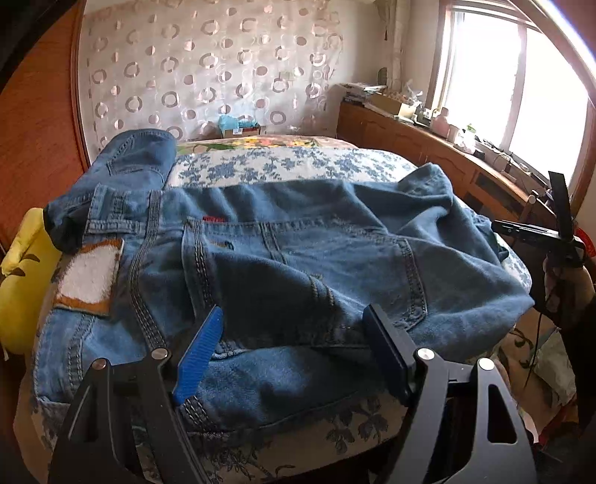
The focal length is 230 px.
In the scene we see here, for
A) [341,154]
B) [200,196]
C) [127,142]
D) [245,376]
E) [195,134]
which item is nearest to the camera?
[245,376]

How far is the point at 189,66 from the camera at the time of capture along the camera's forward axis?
3.988ft

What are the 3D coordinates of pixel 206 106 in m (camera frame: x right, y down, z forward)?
(-0.705, -1.178, 1.510)

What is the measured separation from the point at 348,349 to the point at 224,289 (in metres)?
0.075

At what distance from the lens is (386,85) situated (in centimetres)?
160.8

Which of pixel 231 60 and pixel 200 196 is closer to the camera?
pixel 200 196

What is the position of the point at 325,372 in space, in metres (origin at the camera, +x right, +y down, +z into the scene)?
(0.016, 0.062, 0.106)

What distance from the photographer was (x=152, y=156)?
279 millimetres

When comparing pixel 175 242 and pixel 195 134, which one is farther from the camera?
pixel 195 134

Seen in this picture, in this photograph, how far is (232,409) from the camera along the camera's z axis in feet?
0.281

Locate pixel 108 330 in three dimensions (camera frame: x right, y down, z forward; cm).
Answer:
(-10.9, 4.6, 9.8)

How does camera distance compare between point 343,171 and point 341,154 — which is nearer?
point 343,171

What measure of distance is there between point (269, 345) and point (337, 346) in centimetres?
3.6

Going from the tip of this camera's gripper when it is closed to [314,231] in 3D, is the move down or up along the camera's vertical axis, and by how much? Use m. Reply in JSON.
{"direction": "up", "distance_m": 0.052}

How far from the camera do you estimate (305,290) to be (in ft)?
0.392

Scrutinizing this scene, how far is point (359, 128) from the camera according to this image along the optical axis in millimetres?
1768

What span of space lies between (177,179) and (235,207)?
0.165 m

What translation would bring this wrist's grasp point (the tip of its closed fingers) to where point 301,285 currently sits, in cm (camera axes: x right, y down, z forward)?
(0.4, -1.7, -1.0)

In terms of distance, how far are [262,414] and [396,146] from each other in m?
1.822

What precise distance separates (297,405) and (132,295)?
11.6 centimetres

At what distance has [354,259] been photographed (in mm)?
167

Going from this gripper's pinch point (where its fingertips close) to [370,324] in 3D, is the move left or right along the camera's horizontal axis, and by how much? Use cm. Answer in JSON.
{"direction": "right", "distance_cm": 3.5}

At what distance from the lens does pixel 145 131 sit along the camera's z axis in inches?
12.30

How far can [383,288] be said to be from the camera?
0.486 ft

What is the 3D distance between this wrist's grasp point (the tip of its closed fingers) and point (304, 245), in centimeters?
6.9

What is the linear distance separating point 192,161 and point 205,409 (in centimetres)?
38.9

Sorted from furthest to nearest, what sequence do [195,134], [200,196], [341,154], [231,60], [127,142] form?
[195,134] → [231,60] → [341,154] → [127,142] → [200,196]
